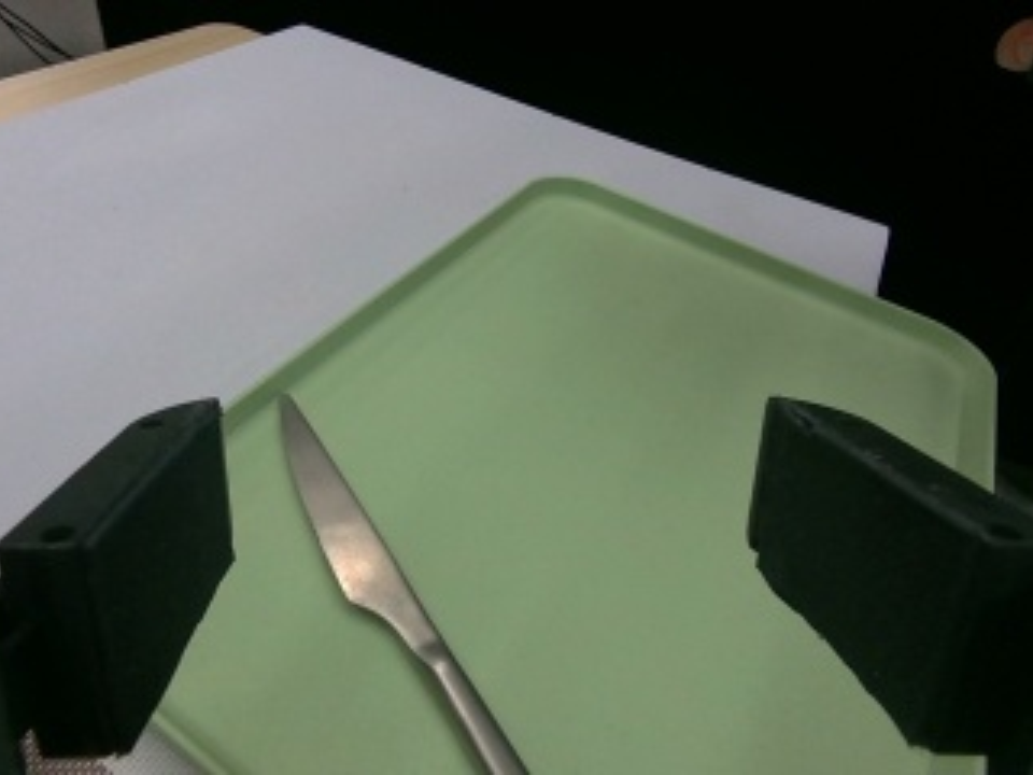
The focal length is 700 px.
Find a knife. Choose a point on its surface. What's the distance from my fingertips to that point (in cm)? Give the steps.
Where the fingertips would meet: at (499, 427), depth ≈ 11.2 cm
Knife: at (376, 566), depth ≈ 23.7 cm
Forward = object depth − fingertip depth = 23.7 − 11.2 = 12.5 cm
Right of the fingertips ≈ -3.0 cm
Down from the fingertips ≈ 5.5 cm
Total distance = √(forward² + right² + down²) = √(12.5² + (-3.0)² + 5.5²) = 14.0 cm
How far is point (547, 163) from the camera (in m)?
0.50
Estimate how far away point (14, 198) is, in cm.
37.3
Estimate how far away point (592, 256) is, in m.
0.41
